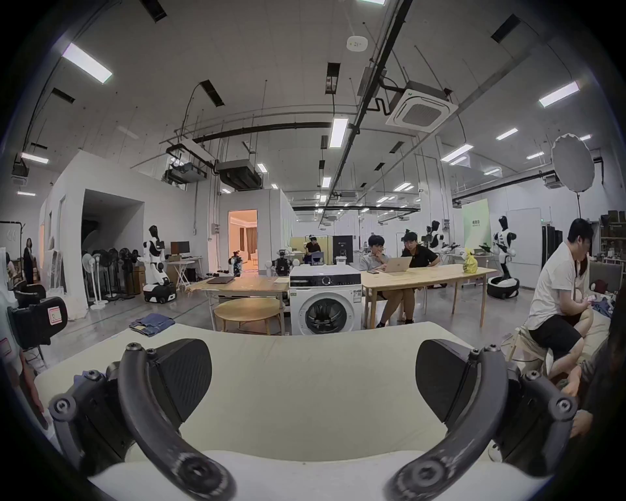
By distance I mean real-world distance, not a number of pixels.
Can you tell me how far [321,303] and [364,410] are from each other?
1.067 metres

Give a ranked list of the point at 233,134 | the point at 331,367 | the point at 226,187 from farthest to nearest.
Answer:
the point at 226,187
the point at 233,134
the point at 331,367

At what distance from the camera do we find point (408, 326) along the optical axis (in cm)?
98.1

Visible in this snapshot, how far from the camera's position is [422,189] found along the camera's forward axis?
5.811 metres

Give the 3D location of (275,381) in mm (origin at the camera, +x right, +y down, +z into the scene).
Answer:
(-142, 497, 586)

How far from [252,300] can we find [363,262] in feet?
5.041

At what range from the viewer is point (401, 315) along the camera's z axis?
7.317ft

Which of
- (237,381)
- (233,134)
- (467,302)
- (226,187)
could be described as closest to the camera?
(237,381)

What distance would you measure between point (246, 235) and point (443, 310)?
622.9 centimetres

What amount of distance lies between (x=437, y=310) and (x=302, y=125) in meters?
4.356

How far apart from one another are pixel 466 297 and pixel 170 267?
6.545 m

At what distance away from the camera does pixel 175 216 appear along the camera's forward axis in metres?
4.628

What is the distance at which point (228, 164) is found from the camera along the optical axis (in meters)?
4.609

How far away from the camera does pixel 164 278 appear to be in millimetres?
2927

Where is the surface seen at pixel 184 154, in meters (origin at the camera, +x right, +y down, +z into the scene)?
(-3.957, -2.974, 4.309)

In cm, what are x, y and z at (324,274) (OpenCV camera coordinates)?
(9.2, 18.7, 144.8)

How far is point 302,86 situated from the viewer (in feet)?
11.259

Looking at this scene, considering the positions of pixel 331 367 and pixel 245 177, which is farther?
pixel 245 177

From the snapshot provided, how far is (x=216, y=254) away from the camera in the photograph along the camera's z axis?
596.0cm

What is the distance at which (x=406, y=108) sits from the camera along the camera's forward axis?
2.173 meters

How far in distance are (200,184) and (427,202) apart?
7924mm

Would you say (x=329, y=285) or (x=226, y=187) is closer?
(x=329, y=285)
